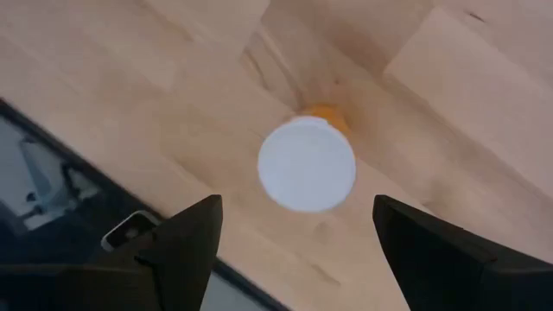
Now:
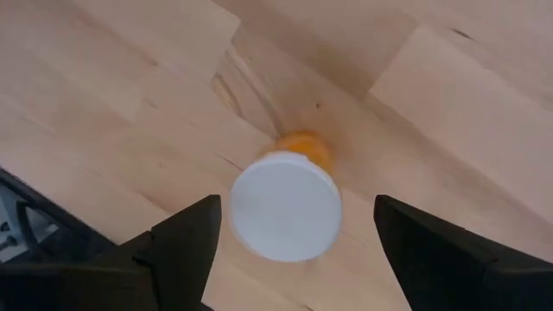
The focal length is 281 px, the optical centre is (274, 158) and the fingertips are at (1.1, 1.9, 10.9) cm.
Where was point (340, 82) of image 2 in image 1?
[358, 60]
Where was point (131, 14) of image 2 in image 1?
out of view
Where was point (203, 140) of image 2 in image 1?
[232, 111]
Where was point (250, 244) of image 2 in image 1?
[275, 195]
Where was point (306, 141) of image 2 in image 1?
[326, 110]
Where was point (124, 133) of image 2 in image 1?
[160, 104]
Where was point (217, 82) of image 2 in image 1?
[245, 56]
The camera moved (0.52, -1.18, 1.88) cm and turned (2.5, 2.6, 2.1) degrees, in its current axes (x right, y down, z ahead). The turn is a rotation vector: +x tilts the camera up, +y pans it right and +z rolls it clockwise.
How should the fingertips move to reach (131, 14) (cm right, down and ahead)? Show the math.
Match in image 1: out of view, so can't triangulate
Estimated depth ≈ 16.4 cm
Right of the camera = (x - centre x) * depth / focal length = (131 - 274) * 16.4 / 281 = -8.3 cm
Down from the camera = (y - centre y) * depth / focal length = (14 - 158) * 16.4 / 281 = -8.4 cm
Offset = (right, down, depth) - fingertips = (-8.3, -8.4, 16.4) - (1.1, 1.9, 10.9) = (-9.4, -10.3, 5.5) cm
Between the fingers? no
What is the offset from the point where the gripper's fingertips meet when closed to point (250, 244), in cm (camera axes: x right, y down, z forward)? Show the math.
Match in image 1: (275, 195)
Lens distortion: small
Without the rotation = (275, 195) rotated by (-2.5, -2.6, -2.1) degrees = (264, 208)
Shift in y = 208 - 244 = -36 px
Pixels from centre = 208 - 158 = 50 px
Depth = (focal length * move down - pixels from centre * move ahead) / shift = (281 * (-1.18) - 50 * 1.88) / (-36) = (-331.58 - 94) / (-36) = -425.58 / (-36) = 11.8 cm
Right of the camera = (x - centre x) * depth / focal length = (250 - 274) * 11.8 / 281 = -1.0 cm
Down from the camera = (y - centre y) * depth / focal length = (244 - 158) * 11.8 / 281 = 3.6 cm
Offset = (right, down, depth) - fingertips = (-1.0, 3.6, 11.8) - (1.1, 1.9, 10.9) = (-2.1, 1.7, 0.9) cm
Between the fingers? no
